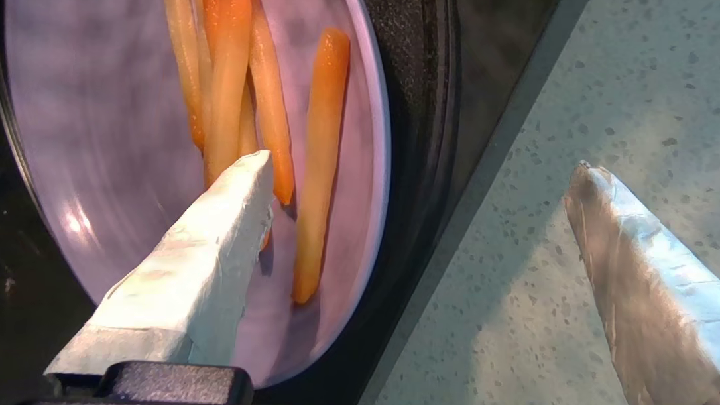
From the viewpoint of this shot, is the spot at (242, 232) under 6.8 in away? Yes.
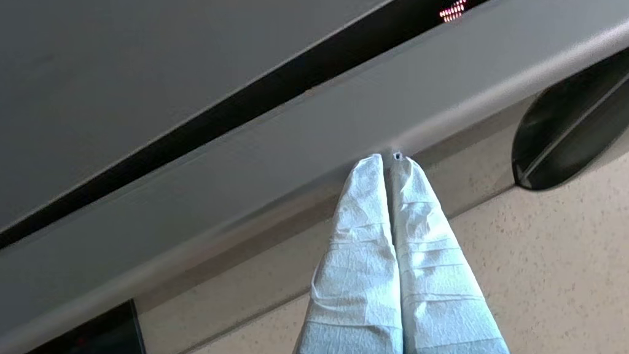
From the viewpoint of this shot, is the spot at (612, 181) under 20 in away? Yes.
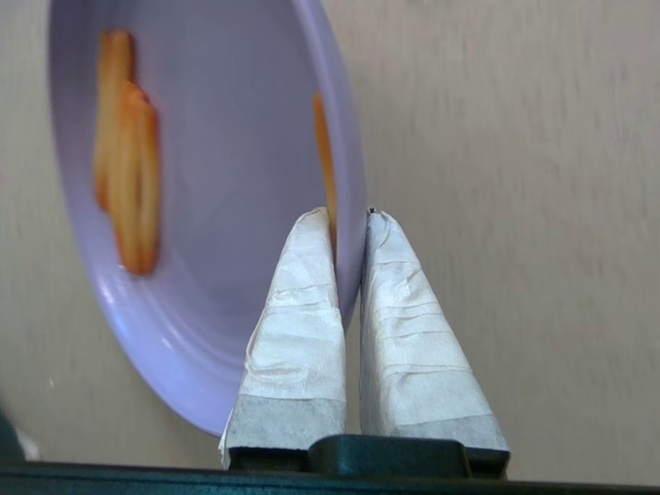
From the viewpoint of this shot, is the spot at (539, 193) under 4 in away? No.
